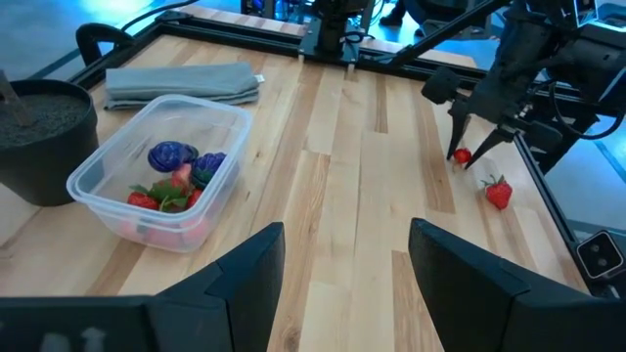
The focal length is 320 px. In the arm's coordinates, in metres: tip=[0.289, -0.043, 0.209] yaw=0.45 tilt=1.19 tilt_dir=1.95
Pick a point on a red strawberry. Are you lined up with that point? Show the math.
Red strawberry: pixel (462, 154)
Where the gripper would land if lowered vertically: below the picture
Error right in the picture: about 0.244 m
Error up in the picture: about 0.315 m
Picture right, in the arm's axes = (cos(yaw), sin(yaw)) = (cos(0.45), sin(0.45)) = (0.900, 0.435)
Picture up, in the arm's axes = (-sin(yaw), cos(yaw)) = (-0.435, 0.900)
Move = error right * picture right + error up * picture up = 0.244 * (0.900, 0.435) + 0.315 * (-0.435, 0.900) = (0.083, 0.390) m
Goal = tip + move = (0.289, -0.043) + (0.083, 0.390) = (0.372, 0.347) m
Length of the move = sqrt(0.083^2 + 0.390^2) = 0.399 m
Lined up (within 0.02 m)? 0.399 >= 0.02, so no
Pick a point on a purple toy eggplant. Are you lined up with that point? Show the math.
Purple toy eggplant: pixel (205, 166)
Where the gripper would land if lowered vertically: below the picture
Error right in the picture: about -0.110 m
Error up in the picture: about 0.205 m
Picture right, in the arm's axes = (cos(yaw), sin(yaw)) = (cos(0.45), sin(0.45)) = (0.900, 0.435)
Picture up, in the arm's axes = (-sin(yaw), cos(yaw)) = (-0.435, 0.900)
Move = error right * picture right + error up * picture up = -0.110 * (0.900, 0.435) + 0.205 * (-0.435, 0.900) = (-0.188, 0.137) m
Goal = tip + move = (0.289, -0.043) + (-0.188, 0.137) = (0.101, 0.094) m
Length of the move = sqrt((-0.188)^2 + 0.137^2) = 0.233 m
Lined up (within 0.02 m)? 0.233 >= 0.02, so no
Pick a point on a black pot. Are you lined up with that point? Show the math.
Black pot: pixel (37, 164)
Where the gripper would land if lowered vertically: below the picture
Error right in the picture: about -0.254 m
Error up in the picture: about 0.161 m
Picture right, in the arm's axes = (cos(yaw), sin(yaw)) = (cos(0.45), sin(0.45)) = (0.900, 0.435)
Picture up, in the arm's axes = (-sin(yaw), cos(yaw)) = (-0.435, 0.900)
Move = error right * picture right + error up * picture up = -0.254 * (0.900, 0.435) + 0.161 * (-0.435, 0.900) = (-0.299, 0.034) m
Goal = tip + move = (0.289, -0.043) + (-0.299, 0.034) = (-0.010, -0.009) m
Length of the move = sqrt((-0.299)^2 + 0.034^2) = 0.301 m
Lined up (within 0.02 m)? 0.301 >= 0.02, so no
